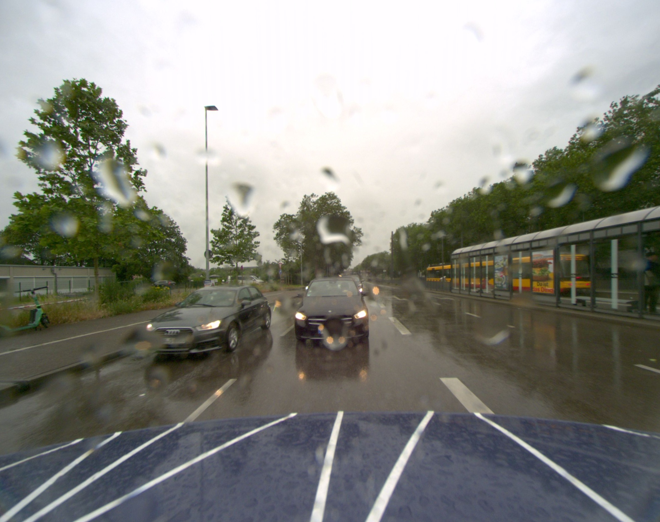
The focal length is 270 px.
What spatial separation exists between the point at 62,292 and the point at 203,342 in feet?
161

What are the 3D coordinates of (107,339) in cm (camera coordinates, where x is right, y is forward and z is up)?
(-593, 726, -212)

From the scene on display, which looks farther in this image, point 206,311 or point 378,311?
point 378,311

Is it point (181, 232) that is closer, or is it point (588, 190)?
point (588, 190)

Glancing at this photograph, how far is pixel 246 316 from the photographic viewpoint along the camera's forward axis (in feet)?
21.5

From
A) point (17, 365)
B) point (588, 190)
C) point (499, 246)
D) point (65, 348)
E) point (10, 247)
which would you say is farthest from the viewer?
point (10, 247)

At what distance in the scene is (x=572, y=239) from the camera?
909cm

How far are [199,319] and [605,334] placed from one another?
9.91 meters

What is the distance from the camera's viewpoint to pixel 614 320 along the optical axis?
7.43 metres

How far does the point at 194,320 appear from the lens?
5.45m

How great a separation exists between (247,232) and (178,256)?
34549mm

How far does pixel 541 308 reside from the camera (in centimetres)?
1032

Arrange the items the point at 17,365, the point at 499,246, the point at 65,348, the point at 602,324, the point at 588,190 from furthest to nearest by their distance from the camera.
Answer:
the point at 588,190, the point at 499,246, the point at 602,324, the point at 65,348, the point at 17,365

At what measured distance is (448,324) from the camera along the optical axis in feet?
27.8

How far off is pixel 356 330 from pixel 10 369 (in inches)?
257

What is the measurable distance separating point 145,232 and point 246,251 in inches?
418

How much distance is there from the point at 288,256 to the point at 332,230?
10355mm

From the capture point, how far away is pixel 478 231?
47.7m

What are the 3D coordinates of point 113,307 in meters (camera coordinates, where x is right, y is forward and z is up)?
(-8.34, 10.58, -1.82)

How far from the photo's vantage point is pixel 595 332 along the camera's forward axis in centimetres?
664

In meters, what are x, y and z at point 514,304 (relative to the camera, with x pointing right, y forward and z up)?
(8.63, 11.99, -2.04)

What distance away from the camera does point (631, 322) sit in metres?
7.19
